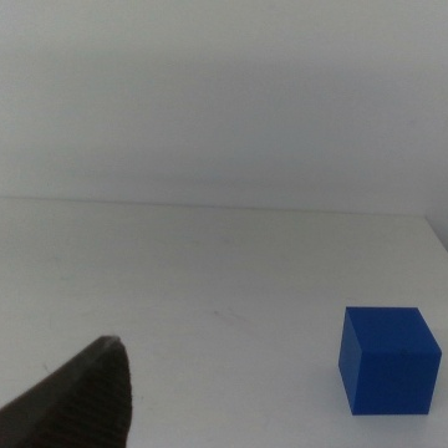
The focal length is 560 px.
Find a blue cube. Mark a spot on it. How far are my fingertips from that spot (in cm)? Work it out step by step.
Where the fingertips would meet: at (300, 378), depth: about 11.9 cm
Blue cube: at (386, 361), depth: about 33.4 cm
Ahead = object depth - fingertip depth = 33.4 - 11.9 = 21.5 cm
Right of the fingertips: about 6.4 cm
Down from the fingertips: about 4.8 cm
Distance = sqrt(ahead^2 + right^2 + down^2) = sqrt(21.5^2 + 6.4^2 + 4.8^2) = 22.9 cm
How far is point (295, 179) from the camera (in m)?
0.644
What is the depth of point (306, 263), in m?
0.543
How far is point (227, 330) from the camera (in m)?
0.435
